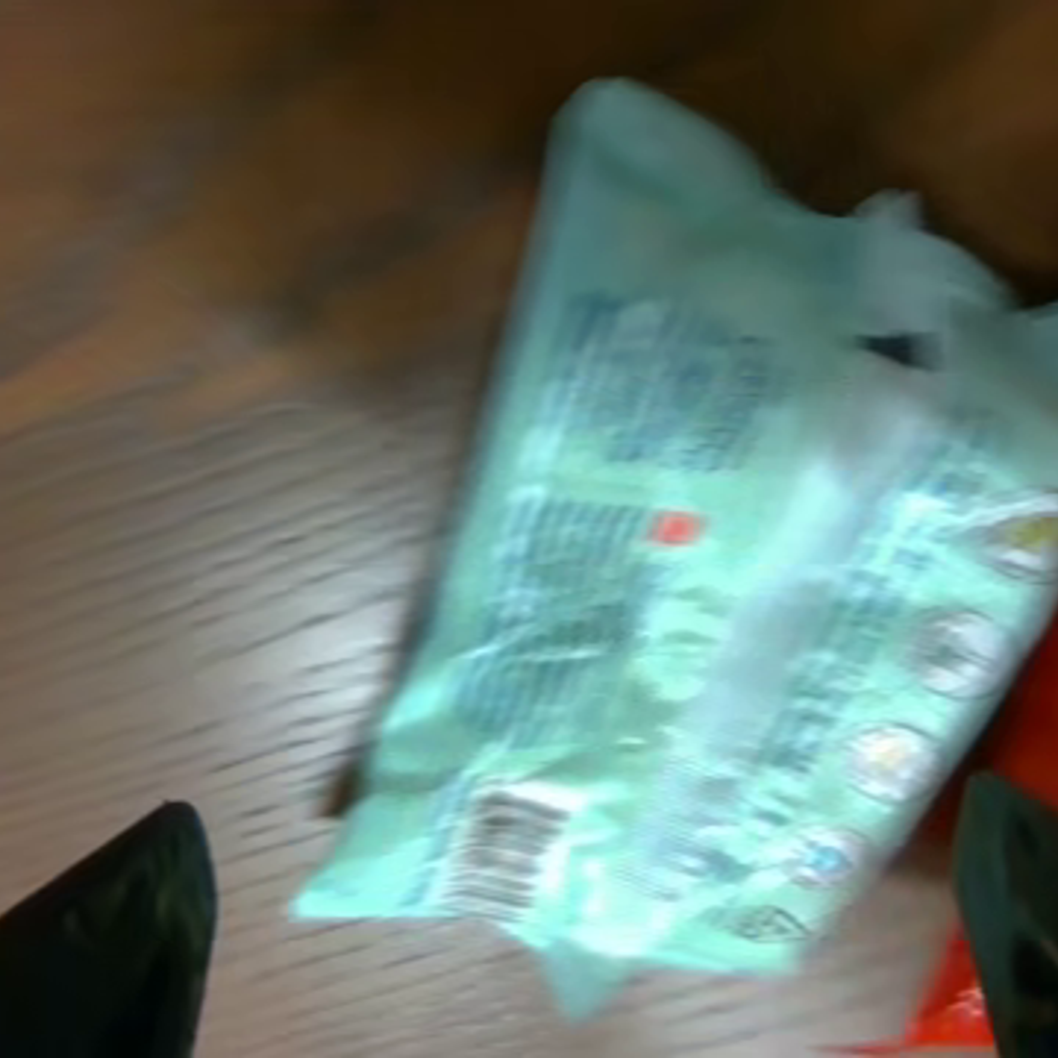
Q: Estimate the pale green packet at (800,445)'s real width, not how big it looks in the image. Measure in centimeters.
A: 8.3
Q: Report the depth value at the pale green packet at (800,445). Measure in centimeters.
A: 11.9
